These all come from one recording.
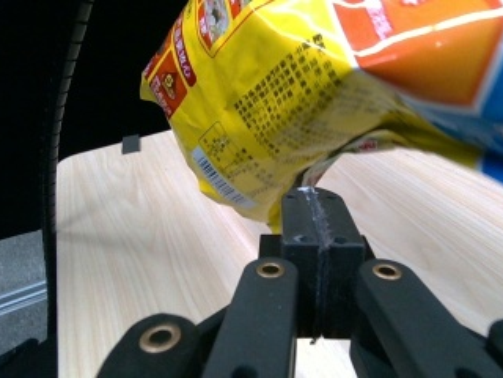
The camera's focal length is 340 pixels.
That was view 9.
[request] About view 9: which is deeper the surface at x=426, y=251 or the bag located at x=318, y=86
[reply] the surface at x=426, y=251
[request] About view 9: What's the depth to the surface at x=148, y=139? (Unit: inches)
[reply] about 17.7 in
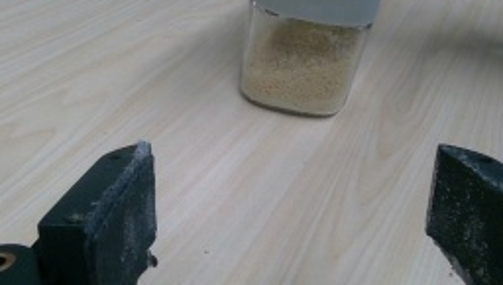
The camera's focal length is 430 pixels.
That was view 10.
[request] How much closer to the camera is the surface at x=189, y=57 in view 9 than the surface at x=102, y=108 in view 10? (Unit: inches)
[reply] 5.3 in
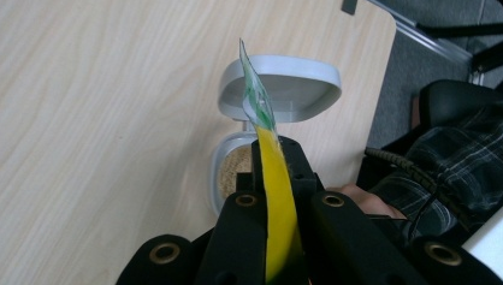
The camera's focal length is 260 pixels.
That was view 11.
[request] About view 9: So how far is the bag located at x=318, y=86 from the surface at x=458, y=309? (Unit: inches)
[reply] about 7.2 in
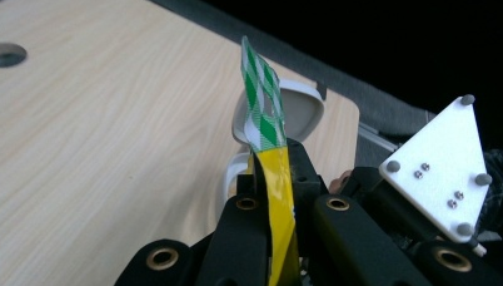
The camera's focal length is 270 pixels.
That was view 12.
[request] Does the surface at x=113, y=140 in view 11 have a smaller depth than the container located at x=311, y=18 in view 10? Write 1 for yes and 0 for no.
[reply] 0
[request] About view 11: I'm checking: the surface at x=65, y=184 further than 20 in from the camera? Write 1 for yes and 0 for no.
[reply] 0
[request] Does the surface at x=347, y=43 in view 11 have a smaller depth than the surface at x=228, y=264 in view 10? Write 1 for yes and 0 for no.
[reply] 0
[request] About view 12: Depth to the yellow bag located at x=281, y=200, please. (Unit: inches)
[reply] about 2.7 in
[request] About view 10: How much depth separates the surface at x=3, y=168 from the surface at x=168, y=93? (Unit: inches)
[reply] about 2.3 in
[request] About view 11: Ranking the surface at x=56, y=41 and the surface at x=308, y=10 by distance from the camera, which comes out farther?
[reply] the surface at x=308, y=10
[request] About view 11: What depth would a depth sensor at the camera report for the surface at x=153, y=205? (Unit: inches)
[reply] about 10.9 in
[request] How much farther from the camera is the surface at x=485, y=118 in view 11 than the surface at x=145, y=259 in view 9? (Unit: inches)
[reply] 2.4 in
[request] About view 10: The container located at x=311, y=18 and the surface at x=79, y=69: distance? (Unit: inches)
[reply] about 6.2 in
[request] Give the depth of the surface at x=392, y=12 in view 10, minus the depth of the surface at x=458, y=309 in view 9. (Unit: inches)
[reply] 8.1 in
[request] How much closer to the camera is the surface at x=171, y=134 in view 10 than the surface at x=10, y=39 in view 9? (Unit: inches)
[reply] 16.2 in
